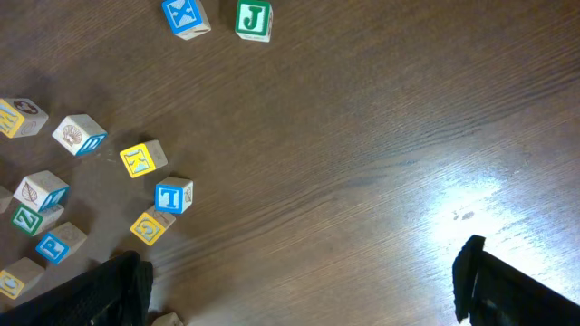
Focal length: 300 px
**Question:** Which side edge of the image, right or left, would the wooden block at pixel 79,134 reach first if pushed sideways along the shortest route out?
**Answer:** Left

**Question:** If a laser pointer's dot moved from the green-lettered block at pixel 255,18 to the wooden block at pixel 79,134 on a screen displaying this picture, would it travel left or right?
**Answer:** Left

